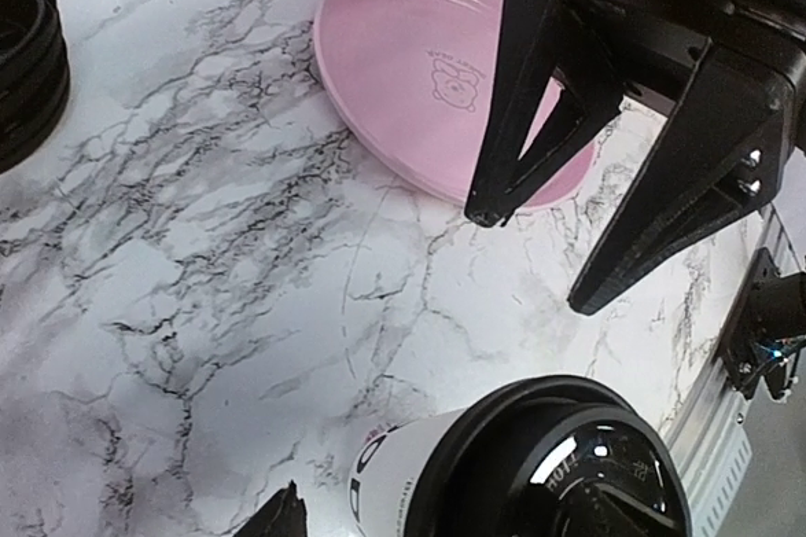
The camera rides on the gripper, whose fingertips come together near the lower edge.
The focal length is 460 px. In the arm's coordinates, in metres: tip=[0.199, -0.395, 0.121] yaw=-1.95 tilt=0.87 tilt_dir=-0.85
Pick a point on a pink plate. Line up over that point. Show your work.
Pink plate: at (407, 29)
Spot straight below the gripper: (427, 509)
Offset right in the picture ≈ 0.037 m (measured parallel to the ground, though from here the point appears left of the landing spot)
Offset up in the picture ≈ 0.259 m
Picture right, in the arm's axes = (cos(yaw), sin(yaw)) = (cos(-1.95), sin(-1.95)) = (-0.370, -0.929)
Picture up, in the arm's axes = (-sin(yaw), cos(yaw)) = (0.929, -0.370)
Move = offset right × picture right + offset up × picture up = 0.037 × (-0.370, -0.929) + 0.259 × (0.929, -0.370) = (0.227, -0.130) m
New position = tip + move = (0.199, -0.395) + (0.227, -0.130) = (0.426, -0.525) m
Distance to move = √(0.227² + (-0.130)²) = 0.262 m
Lined up before moving (within 0.02 m)? 0.262 ≥ 0.02, so no
